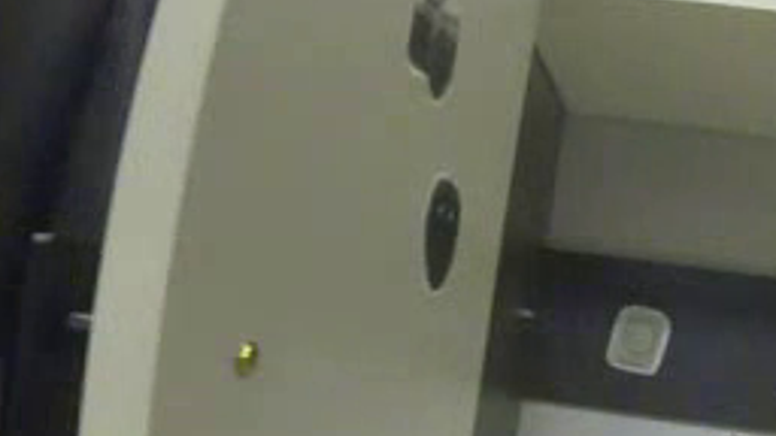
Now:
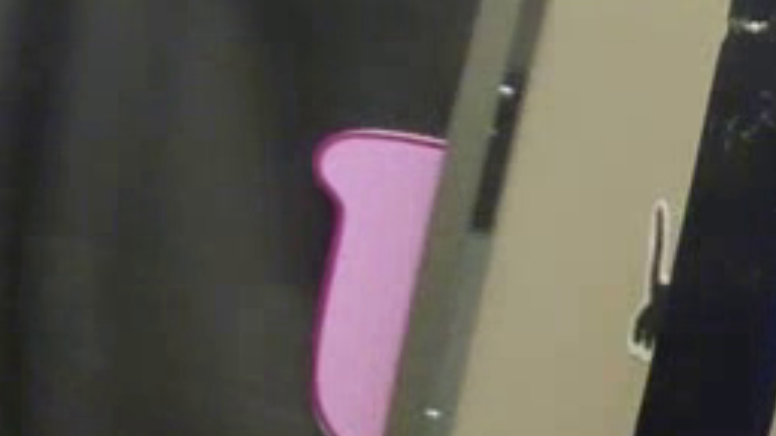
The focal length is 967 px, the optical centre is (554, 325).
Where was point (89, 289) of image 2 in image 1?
out of view
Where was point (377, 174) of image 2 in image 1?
hidden
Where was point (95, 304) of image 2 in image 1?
out of view
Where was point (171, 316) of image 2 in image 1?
out of view
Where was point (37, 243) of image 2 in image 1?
hidden
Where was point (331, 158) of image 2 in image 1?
hidden
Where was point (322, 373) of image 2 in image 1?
out of view
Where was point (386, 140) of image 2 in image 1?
hidden
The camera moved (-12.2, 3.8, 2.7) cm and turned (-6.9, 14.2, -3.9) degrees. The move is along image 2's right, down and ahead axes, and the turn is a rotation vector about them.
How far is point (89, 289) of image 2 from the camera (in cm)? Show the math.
In image 1: out of view, so can't triangulate
Depth: about 65.6 cm
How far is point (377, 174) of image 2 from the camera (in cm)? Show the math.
In image 1: hidden, so can't triangulate
Depth: about 67.0 cm
